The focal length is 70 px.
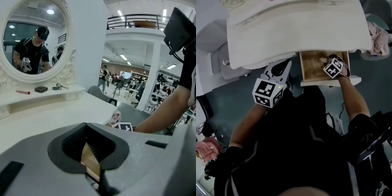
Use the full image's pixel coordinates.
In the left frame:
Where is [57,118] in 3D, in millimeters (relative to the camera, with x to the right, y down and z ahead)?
(-209, 115, 308)

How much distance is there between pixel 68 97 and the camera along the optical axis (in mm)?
479

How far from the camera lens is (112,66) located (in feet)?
16.859

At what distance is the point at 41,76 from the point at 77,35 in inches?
17.88

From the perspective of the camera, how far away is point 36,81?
312 mm

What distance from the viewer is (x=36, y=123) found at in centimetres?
22.9

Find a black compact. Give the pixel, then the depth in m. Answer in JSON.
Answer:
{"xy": [42, 89], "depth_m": 0.320}

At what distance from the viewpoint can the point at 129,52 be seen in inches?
133.77

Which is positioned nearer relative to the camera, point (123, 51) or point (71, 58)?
point (71, 58)

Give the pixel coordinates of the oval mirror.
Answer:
(36, 35)

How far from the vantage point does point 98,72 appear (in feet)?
3.104

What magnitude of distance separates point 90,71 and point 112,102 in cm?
64.7

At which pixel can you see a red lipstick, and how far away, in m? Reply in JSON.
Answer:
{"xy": [22, 91], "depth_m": 0.241}

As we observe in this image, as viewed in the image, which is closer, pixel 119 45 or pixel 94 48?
pixel 94 48

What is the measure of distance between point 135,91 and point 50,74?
150.15 inches

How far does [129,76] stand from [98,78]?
4.471 meters

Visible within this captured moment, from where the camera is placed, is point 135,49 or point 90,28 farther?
point 135,49

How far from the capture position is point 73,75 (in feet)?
1.812

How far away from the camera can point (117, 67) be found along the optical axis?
502.2 cm

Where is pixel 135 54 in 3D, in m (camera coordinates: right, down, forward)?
(2.289, -2.440, 3.355)
